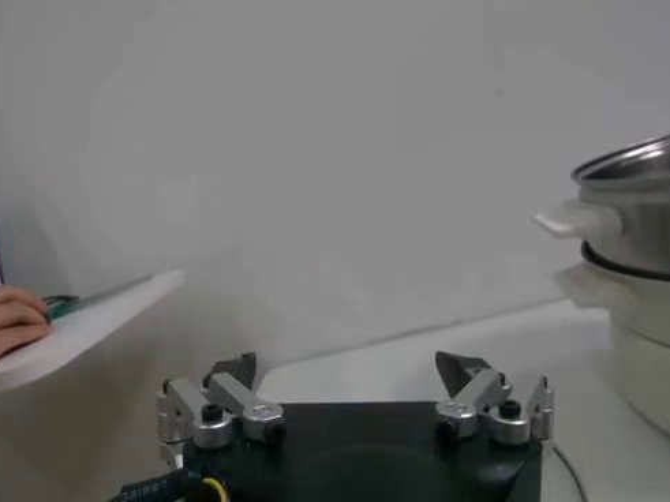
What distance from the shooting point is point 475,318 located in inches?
27.94

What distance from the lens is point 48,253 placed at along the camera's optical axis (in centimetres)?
77.1

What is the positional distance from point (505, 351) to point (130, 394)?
2.116 feet

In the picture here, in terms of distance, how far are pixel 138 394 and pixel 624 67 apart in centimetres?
92.9

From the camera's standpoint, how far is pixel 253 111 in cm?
68.8

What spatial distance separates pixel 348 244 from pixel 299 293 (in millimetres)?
115

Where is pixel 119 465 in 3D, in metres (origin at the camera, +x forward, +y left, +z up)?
(0.826, 0.408, -0.406)

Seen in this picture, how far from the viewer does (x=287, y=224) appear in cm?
71.4

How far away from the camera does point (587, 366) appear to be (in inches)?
19.64

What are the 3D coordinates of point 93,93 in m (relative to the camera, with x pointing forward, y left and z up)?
(0.711, 0.391, 0.254)

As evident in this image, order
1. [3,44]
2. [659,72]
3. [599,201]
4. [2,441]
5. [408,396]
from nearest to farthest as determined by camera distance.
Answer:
[599,201], [408,396], [659,72], [3,44], [2,441]

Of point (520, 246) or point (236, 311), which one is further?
point (236, 311)

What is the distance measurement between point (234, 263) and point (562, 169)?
0.522m

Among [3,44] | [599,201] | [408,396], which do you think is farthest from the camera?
[3,44]

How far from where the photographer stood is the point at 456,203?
0.682 metres

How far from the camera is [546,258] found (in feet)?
2.242

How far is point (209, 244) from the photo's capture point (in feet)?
2.407

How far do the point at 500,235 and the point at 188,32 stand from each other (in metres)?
0.565

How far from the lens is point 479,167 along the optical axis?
0.669m

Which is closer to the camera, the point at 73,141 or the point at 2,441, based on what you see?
the point at 73,141

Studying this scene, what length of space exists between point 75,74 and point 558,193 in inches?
30.48

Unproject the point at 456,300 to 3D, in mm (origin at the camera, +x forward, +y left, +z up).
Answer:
(709, -190, -78)
